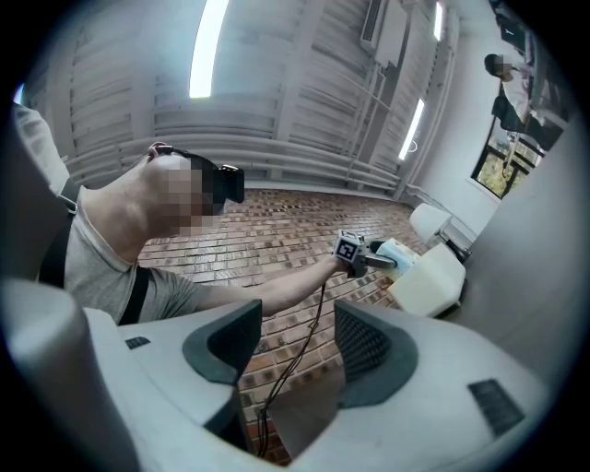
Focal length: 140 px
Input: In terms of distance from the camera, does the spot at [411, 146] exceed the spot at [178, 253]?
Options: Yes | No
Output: Yes
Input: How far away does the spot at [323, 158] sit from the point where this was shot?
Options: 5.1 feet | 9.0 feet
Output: 5.1 feet
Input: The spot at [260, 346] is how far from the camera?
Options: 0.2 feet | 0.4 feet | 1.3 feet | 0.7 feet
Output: 1.3 feet
